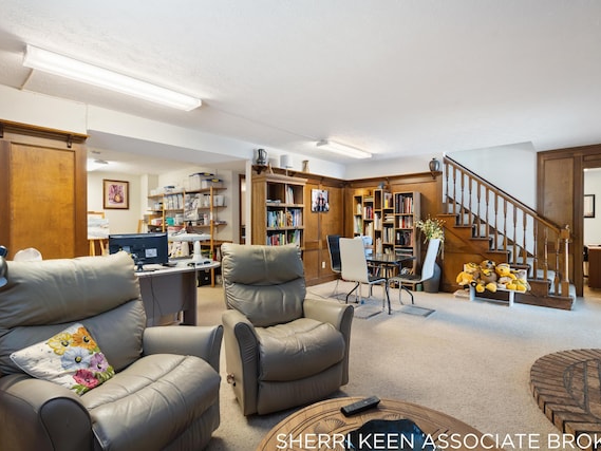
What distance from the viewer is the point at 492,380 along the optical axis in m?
2.50

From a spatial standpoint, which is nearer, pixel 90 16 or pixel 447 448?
pixel 447 448

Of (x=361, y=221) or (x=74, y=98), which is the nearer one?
(x=74, y=98)

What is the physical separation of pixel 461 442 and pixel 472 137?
4.48 metres

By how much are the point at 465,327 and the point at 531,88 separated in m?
2.53

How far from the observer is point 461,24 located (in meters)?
2.02

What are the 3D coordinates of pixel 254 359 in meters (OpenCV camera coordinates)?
(-0.28, 0.81, 1.98)

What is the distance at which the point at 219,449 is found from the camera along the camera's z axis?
1764 mm

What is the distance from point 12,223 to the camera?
293 cm

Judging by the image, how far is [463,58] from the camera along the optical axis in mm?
2443

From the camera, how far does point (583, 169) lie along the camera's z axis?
200 inches

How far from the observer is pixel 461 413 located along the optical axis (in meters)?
2.07

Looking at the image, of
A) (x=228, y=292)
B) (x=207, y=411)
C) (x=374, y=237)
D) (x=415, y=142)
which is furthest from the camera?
(x=374, y=237)

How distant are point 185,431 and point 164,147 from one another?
3465 mm

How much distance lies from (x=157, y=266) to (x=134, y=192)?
5.49 meters

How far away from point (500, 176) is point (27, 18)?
6524 millimetres

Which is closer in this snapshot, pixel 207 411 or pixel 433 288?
pixel 207 411

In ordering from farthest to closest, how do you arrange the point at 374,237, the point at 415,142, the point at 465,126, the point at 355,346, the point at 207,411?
the point at 374,237 → the point at 415,142 → the point at 465,126 → the point at 355,346 → the point at 207,411

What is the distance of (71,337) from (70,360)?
0.13m

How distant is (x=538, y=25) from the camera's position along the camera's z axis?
2.02 m

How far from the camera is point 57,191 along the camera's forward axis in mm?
3166

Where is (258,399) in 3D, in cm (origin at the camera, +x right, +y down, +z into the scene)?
(-25, 105, 198)

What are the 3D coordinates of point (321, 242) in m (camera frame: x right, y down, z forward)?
(0.41, 0.33, 6.38)
